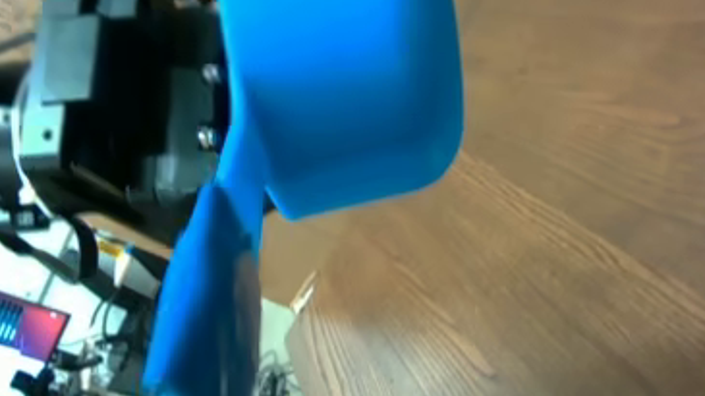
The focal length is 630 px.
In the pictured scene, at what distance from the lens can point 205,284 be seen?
8.6cm

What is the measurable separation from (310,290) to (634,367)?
24.76 inches

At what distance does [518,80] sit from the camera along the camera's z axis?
2.574 feet

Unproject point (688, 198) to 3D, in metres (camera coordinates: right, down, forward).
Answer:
(0.265, 0.001, 0.511)

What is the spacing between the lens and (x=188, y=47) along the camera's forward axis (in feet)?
0.645

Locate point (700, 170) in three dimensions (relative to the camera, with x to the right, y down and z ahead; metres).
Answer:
(0.275, -0.021, 0.513)

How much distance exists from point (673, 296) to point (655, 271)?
2.8cm

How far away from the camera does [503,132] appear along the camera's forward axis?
766 mm

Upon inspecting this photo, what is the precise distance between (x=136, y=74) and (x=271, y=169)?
7.9 cm

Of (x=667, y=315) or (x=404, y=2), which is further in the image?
(x=667, y=315)

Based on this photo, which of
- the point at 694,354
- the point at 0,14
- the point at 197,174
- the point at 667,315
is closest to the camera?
the point at 197,174

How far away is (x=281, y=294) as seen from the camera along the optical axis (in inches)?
41.71

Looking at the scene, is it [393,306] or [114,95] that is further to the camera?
[393,306]

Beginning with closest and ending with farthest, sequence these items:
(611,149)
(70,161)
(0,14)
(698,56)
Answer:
1. (70,161)
2. (698,56)
3. (611,149)
4. (0,14)

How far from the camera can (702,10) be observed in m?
0.583

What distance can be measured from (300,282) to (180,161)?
0.887 metres

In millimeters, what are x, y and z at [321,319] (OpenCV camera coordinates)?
(-49, 188, 962)

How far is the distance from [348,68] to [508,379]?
1.706 feet

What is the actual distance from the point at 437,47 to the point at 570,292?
48.7 cm

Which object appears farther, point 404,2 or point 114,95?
point 114,95

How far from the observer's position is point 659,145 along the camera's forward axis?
557 millimetres

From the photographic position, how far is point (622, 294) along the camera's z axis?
0.522 meters

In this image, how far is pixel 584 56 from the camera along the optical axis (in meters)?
0.697
